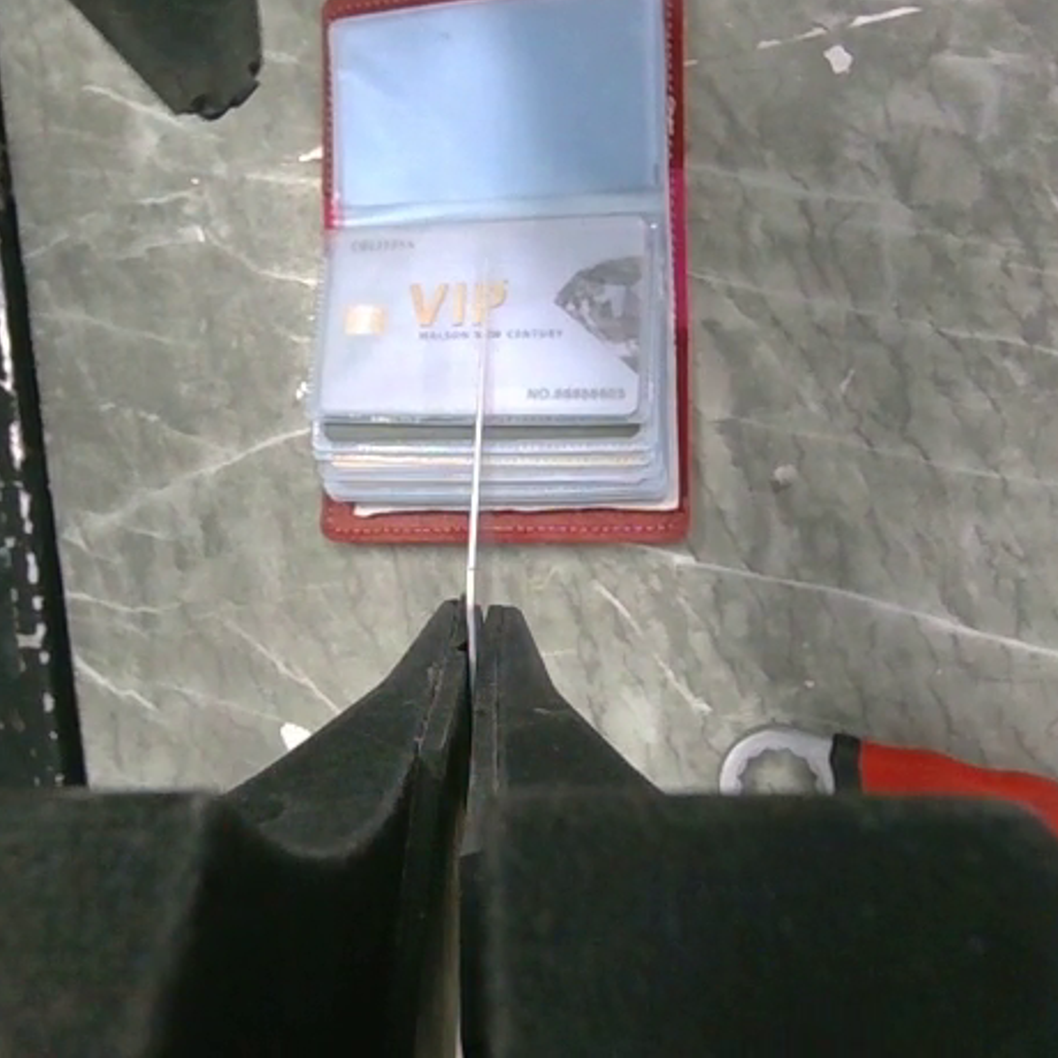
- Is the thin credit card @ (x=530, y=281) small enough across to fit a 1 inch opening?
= No.
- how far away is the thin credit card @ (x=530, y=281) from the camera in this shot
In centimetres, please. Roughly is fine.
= 26
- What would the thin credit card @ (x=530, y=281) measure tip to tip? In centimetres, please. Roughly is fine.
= 9
